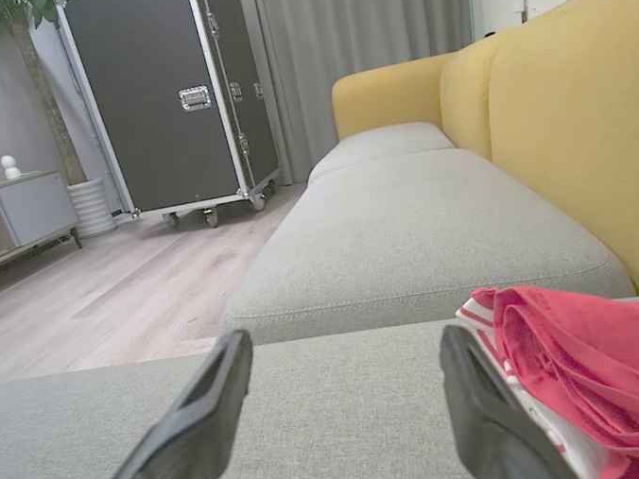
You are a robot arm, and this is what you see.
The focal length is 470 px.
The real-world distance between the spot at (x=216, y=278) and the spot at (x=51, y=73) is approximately 2.47 m.
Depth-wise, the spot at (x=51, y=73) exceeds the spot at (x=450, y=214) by 2.66 m.
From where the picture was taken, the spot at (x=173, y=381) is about 0.40 m away.
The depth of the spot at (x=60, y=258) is 2.85 m.
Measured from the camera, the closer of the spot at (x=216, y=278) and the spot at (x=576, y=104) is the spot at (x=576, y=104).
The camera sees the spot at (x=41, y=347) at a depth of 1.55 m.
